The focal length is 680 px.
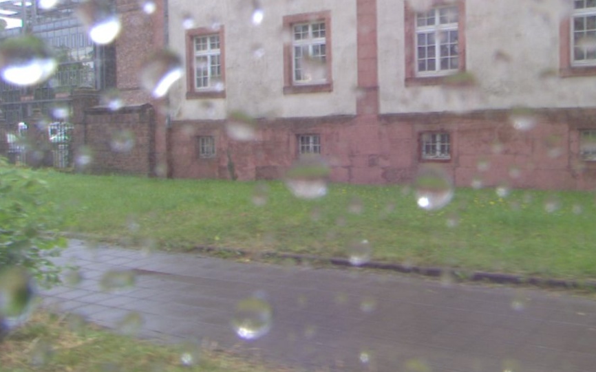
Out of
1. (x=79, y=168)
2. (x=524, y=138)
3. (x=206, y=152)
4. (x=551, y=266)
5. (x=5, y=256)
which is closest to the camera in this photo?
(x=5, y=256)

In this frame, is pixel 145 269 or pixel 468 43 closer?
pixel 145 269

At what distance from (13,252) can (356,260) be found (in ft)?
10.4

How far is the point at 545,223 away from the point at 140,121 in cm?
1613

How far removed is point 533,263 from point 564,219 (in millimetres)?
2640

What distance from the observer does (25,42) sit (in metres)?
81.7

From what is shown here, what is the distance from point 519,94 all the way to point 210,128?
9.40 metres

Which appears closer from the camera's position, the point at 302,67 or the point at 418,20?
the point at 418,20

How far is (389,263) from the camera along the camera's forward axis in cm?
654

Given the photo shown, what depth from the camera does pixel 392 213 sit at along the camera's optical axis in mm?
9346

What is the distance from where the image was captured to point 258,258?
7541 mm

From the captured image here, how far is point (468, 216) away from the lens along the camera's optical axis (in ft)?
29.8

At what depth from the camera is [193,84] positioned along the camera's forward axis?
2063cm

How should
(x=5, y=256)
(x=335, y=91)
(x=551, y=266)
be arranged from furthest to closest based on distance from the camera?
(x=335, y=91), (x=551, y=266), (x=5, y=256)

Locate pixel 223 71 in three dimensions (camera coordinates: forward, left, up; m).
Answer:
(19.80, 2.15, 3.22)

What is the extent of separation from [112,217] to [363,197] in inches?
161

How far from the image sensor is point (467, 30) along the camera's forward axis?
1516 centimetres

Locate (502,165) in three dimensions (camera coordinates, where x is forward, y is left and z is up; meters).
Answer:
(14.81, -4.59, 0.44)

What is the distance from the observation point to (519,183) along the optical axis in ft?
48.0

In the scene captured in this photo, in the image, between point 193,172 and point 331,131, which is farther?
point 193,172

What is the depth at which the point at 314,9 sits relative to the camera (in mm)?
17711

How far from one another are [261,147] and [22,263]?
13591mm

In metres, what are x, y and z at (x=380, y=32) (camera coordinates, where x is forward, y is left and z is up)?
(16.53, -2.05, 3.67)
